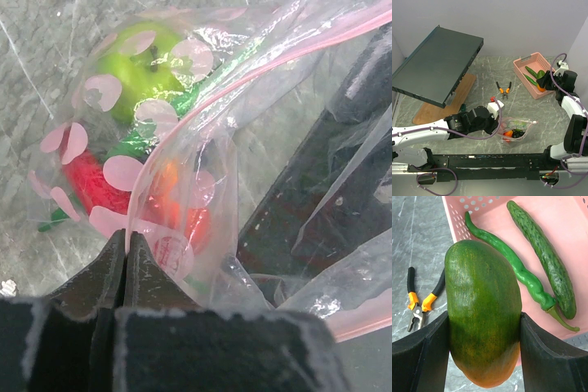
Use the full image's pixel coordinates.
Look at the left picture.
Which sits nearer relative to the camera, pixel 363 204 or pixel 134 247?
pixel 134 247

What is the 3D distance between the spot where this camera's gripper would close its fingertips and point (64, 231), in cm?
15.4

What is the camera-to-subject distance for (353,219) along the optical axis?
0.376m

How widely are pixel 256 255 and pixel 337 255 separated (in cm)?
8.5

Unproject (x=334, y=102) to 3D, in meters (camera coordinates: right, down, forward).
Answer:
(0.141, -0.097, 0.387)

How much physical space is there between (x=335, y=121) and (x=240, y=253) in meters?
0.172

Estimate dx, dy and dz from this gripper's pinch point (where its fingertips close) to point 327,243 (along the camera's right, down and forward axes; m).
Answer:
(0.153, 0.028, 0.214)

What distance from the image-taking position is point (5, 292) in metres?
0.258

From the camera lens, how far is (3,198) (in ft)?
0.868

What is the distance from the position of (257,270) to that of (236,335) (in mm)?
310

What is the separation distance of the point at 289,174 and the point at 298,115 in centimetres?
6.3

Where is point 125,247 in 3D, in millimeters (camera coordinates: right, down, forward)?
(-25, 18, 121)

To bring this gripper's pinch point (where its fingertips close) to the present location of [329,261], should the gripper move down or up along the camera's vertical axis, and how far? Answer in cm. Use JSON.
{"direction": "down", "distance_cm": 4.4}

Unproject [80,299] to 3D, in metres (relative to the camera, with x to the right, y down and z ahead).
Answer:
(-0.025, 0.023, 0.075)

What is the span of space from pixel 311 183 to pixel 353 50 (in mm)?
160

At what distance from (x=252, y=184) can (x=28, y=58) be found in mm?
229

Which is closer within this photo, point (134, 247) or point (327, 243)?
point (134, 247)

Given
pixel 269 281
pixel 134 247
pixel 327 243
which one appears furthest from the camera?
pixel 327 243

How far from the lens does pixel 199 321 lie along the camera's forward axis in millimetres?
33

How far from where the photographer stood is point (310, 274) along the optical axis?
0.351 m

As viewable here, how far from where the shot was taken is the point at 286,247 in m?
0.346

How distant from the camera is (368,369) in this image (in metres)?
0.363

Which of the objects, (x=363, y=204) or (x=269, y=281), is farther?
(x=363, y=204)

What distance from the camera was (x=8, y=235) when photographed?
0.862 ft

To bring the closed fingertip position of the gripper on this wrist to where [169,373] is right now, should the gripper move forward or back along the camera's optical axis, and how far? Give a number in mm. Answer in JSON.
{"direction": "back", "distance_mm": 117}

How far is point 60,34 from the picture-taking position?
0.969 feet

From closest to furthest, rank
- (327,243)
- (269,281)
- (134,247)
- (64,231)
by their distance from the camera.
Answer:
(134,247), (64,231), (269,281), (327,243)
